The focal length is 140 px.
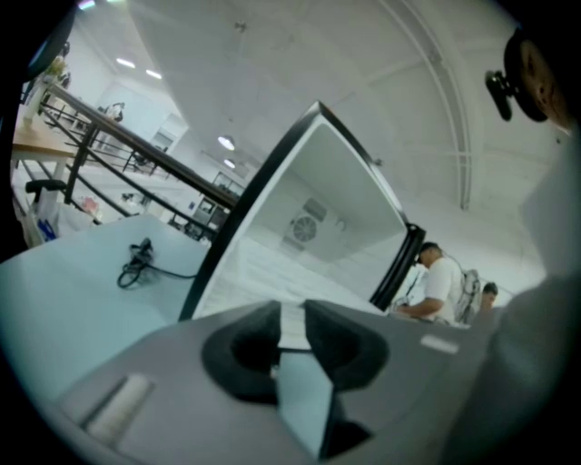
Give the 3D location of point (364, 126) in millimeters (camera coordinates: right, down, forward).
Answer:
(1387, -2056, 2042)

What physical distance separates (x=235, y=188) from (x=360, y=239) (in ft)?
16.412

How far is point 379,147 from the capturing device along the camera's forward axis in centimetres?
223.7

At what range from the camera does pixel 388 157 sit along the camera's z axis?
2.323 meters

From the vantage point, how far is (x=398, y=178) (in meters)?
2.625

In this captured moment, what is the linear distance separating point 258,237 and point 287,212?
0.114m

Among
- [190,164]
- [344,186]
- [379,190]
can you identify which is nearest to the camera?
[379,190]

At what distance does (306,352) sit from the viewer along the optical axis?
32.4 cm

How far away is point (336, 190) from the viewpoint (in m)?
0.361

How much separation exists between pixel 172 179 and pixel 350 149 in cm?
495.7

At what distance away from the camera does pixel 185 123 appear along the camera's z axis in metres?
3.014

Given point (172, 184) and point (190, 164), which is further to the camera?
point (190, 164)

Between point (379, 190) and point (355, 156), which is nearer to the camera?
point (355, 156)

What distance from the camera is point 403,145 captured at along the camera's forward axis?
1.854 m

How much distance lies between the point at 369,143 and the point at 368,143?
21 millimetres

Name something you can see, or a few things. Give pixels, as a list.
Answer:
- shelf [293,326]

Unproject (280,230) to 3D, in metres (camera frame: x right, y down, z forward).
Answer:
(-0.034, -0.011, 0.417)

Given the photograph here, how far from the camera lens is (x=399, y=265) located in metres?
0.314
